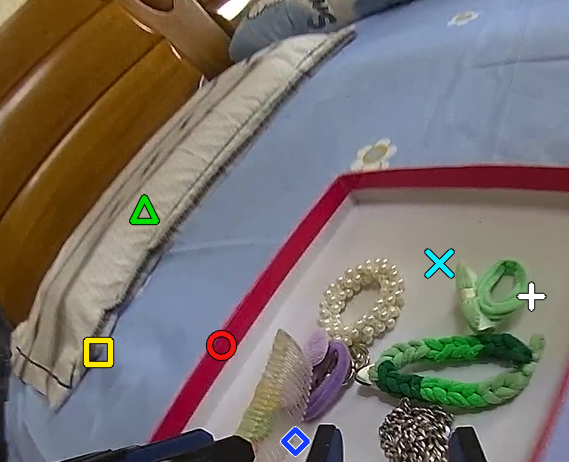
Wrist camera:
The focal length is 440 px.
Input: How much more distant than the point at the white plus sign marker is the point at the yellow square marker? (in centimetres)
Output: Approximately 28.6 centimetres
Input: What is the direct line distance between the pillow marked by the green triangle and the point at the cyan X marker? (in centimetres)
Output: Approximately 44.1 centimetres
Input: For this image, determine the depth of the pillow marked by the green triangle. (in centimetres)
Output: Approximately 58.1 centimetres
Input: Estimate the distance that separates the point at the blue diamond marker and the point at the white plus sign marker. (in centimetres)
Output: Approximately 14.8 centimetres
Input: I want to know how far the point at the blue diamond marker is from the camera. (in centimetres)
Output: Approximately 21.6 centimetres
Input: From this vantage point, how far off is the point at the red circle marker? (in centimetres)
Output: Approximately 28.3 centimetres
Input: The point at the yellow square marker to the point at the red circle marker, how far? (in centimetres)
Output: Approximately 27.5 centimetres
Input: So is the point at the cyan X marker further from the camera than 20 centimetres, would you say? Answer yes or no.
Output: Yes
